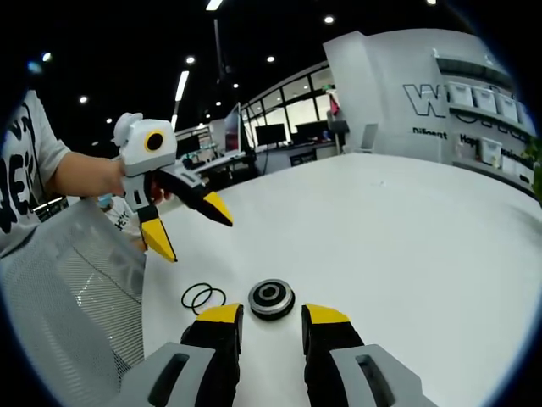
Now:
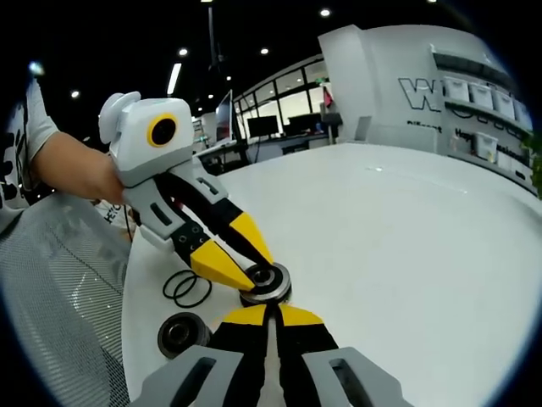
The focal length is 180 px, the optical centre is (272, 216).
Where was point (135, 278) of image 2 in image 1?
[152, 288]
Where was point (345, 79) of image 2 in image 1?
[350, 86]
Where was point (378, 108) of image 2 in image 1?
[384, 116]
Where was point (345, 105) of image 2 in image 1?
[352, 113]
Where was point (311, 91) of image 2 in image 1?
[317, 98]
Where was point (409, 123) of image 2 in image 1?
[415, 130]
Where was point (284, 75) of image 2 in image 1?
[291, 82]
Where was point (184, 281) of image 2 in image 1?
[201, 292]
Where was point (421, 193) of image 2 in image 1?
[422, 208]
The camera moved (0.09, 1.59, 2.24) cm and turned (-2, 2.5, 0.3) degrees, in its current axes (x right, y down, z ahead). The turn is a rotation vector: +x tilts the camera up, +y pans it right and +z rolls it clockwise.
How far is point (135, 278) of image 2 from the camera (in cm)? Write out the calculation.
Same point in image 1: (152, 288)
Lens distortion: too large to triangulate
Depth ≈ 17.7 cm
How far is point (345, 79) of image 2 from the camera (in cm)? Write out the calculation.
Same point in image 1: (350, 86)
Lens distortion: too large to triangulate
Depth ≈ 161.1 cm
